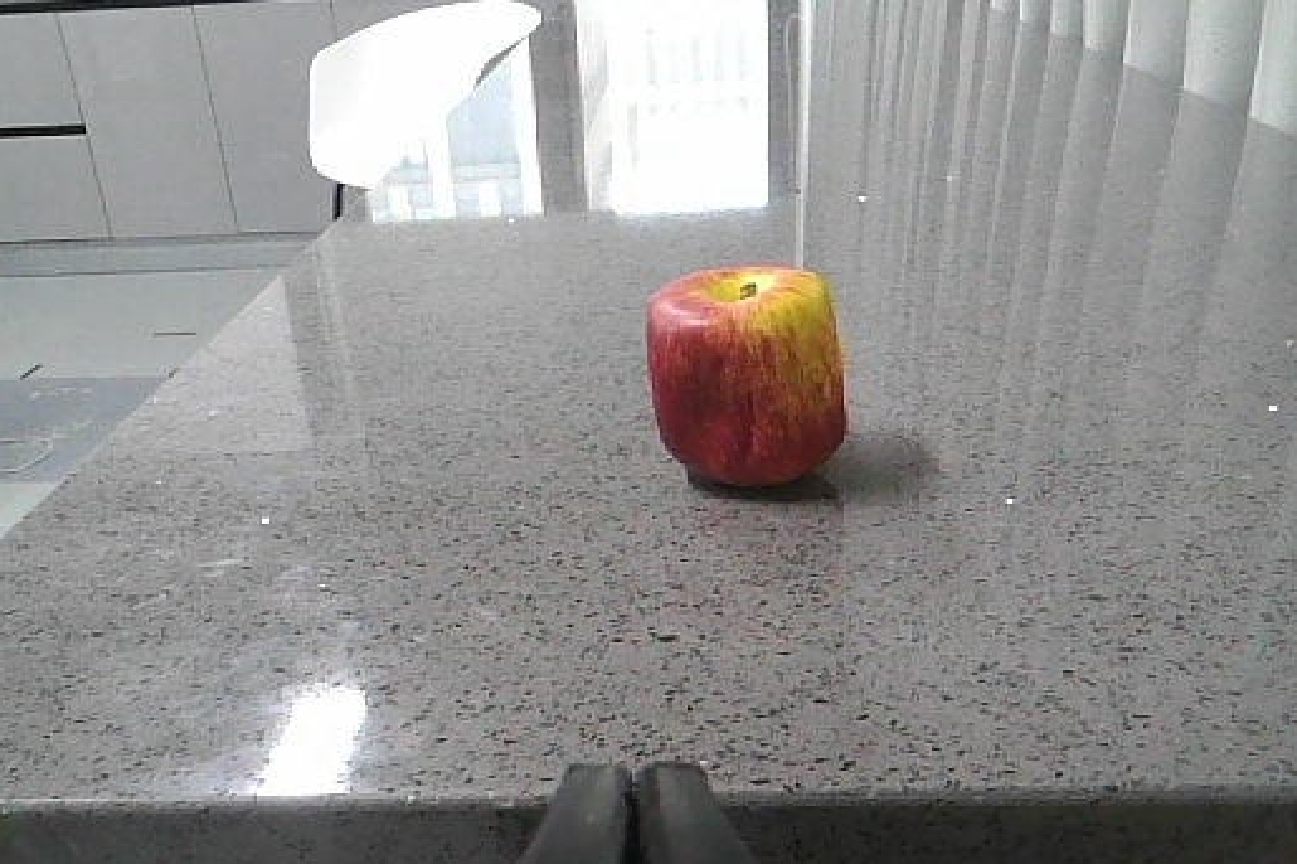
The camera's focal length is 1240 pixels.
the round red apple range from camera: 15 inches
